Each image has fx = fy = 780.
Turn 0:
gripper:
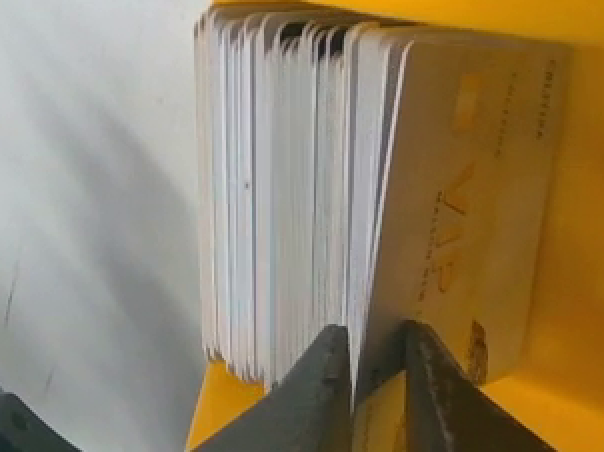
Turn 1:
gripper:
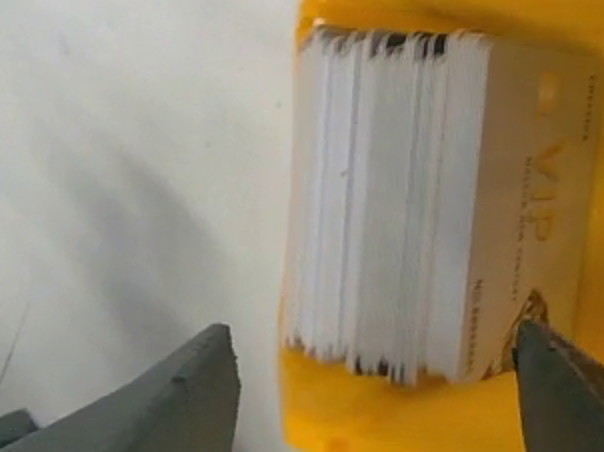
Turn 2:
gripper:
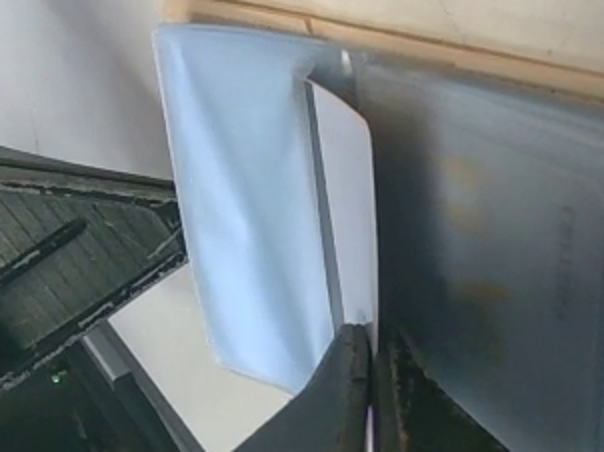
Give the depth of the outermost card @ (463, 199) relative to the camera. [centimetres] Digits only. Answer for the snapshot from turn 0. 15.1
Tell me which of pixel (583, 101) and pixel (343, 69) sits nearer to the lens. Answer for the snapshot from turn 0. pixel (343, 69)
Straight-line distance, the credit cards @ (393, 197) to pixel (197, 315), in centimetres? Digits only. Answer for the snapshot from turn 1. 14.6
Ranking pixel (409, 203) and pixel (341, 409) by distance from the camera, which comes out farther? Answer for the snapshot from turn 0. pixel (409, 203)
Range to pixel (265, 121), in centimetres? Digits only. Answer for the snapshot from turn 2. 16.3
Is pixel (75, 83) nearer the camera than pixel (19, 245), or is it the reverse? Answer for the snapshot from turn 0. pixel (75, 83)
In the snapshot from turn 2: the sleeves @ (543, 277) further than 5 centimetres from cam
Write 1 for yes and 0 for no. 1
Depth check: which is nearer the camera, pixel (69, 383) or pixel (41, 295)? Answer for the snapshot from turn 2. pixel (41, 295)
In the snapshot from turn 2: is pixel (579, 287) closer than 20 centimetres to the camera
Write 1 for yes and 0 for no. 1
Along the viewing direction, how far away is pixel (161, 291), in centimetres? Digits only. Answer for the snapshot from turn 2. 29.5
